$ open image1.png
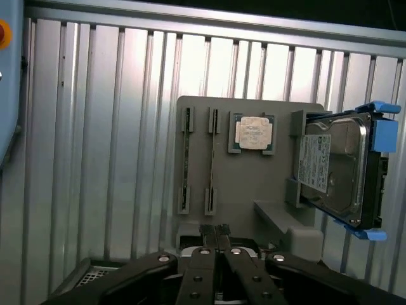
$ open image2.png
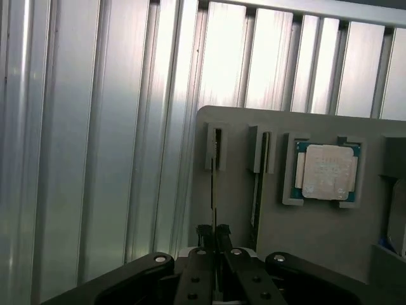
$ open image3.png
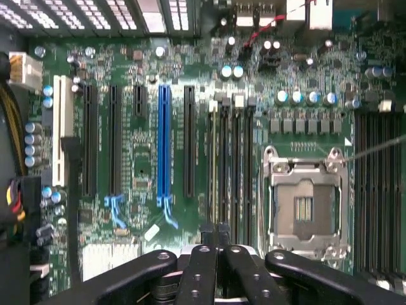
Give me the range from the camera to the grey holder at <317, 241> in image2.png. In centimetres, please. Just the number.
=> 21.4
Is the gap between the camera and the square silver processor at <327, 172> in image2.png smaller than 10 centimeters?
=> no
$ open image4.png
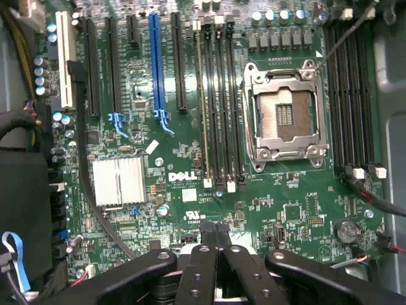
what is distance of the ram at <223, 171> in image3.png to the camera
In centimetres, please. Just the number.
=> 20.7
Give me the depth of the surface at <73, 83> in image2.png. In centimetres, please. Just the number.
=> 20.7
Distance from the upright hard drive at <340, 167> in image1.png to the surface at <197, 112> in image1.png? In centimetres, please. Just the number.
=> 19.0
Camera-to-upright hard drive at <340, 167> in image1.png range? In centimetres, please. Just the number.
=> 23.7
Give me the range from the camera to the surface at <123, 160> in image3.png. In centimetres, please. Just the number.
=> 20.9
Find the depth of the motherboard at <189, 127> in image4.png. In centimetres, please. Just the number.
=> 23.7
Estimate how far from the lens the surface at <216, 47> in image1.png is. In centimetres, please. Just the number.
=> 34.9
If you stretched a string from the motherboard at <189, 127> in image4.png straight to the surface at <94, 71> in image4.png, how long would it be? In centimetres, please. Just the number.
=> 10.2
